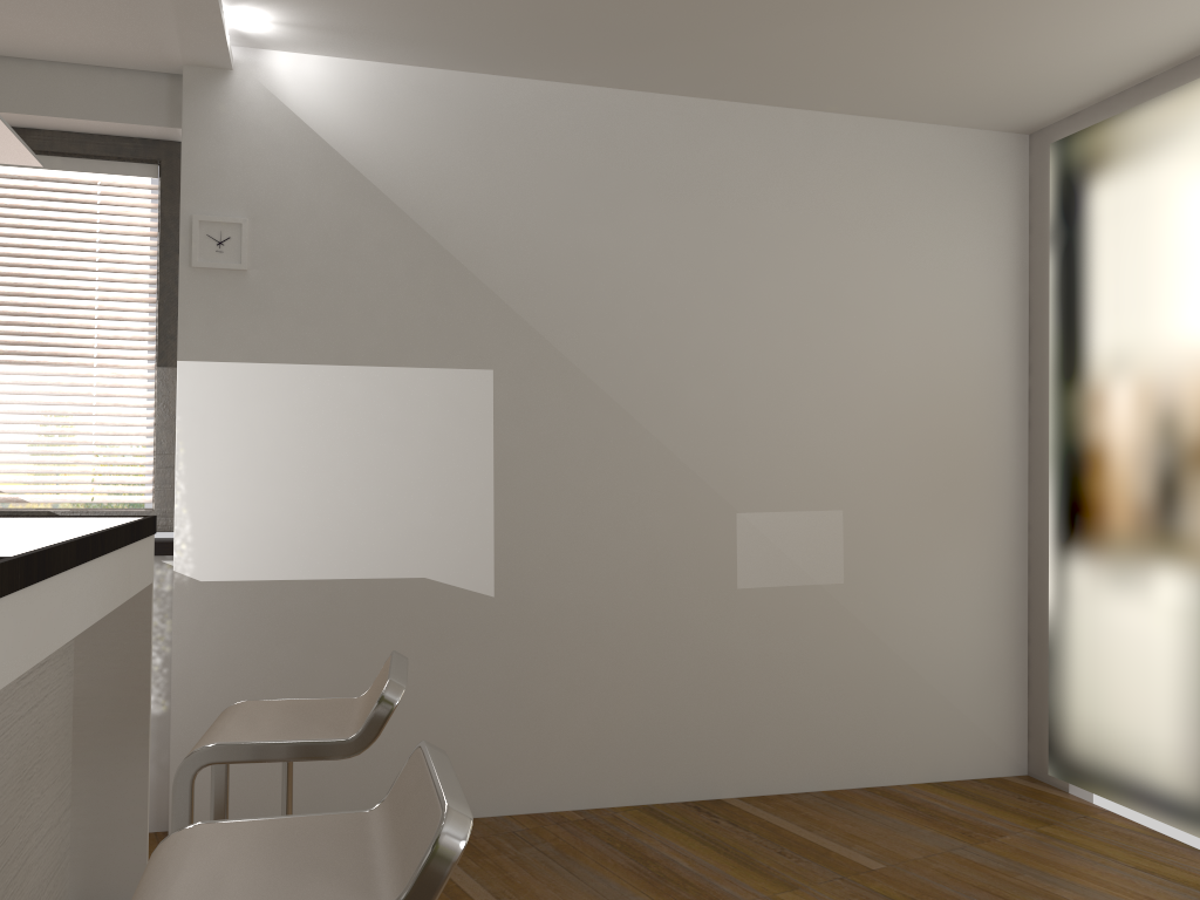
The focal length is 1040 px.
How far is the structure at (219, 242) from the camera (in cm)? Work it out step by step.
Edges: (192, 242), (247, 242)
Real span ≈ 19.0 cm
Span in the image = 247 − 192 = 55 px
Distance from the camera = focal length × real span ÷ span in the image = 1040 × 19.0 ÷ 55 = 359.3 cm
